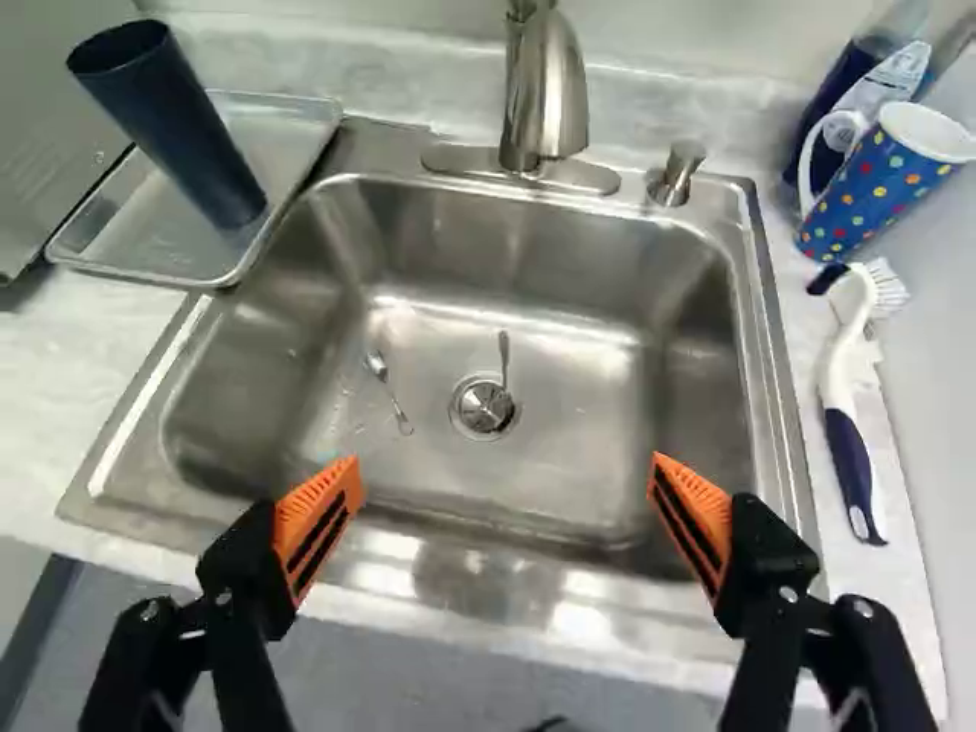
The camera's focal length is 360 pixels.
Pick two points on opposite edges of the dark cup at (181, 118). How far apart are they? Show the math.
Real span ≈ 7.7 cm
Edge pixels: (143, 151), (206, 97)
Span in the image = √((206 − 143)² + (151 − 97)²) = 83 px
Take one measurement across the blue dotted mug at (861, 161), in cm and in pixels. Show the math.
Real span ≈ 12.5 cm
Edge pixels: (825, 116), (902, 212)
Span in the image = √((902 − 825)² + (212 − 116)²) = 123 px
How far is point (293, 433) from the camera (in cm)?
48.0
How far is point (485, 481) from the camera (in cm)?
52.3
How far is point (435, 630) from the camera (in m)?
0.269
